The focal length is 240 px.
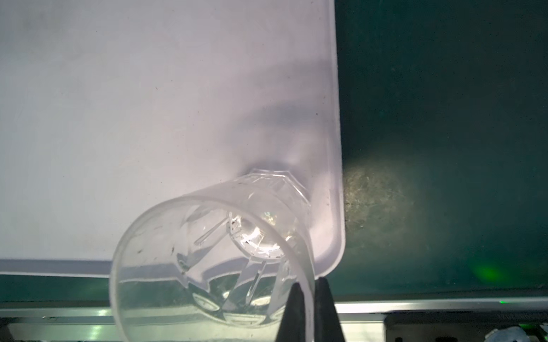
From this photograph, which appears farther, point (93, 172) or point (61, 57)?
point (93, 172)

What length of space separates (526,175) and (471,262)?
6.9 centimetres

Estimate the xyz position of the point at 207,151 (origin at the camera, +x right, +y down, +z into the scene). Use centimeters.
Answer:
(-4.9, -1.5, 18.9)

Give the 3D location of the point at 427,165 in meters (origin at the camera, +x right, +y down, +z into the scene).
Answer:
(0.107, -0.004, 0.153)

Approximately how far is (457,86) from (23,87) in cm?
32.4

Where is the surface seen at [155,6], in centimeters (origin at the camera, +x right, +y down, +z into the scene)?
(-8.0, -10.6, 16.8)

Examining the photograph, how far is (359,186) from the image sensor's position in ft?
0.555

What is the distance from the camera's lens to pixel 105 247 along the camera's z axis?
0.799ft

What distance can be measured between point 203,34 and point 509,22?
191 mm

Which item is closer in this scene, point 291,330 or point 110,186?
point 291,330

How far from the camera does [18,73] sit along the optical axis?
0.211m

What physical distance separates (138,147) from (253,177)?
0.316 ft

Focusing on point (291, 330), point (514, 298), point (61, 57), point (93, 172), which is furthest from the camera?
point (93, 172)

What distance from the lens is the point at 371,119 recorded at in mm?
154

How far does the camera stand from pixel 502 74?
0.128 meters

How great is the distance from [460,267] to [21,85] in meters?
0.368

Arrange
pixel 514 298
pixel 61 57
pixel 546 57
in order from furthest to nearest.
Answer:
pixel 61 57, pixel 514 298, pixel 546 57

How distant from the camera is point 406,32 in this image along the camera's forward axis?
135 millimetres

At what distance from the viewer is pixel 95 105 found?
0.202 m

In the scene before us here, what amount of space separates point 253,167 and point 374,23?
122mm

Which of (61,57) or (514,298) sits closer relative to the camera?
(514,298)

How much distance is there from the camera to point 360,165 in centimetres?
16.5

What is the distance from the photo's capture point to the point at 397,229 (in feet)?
0.562
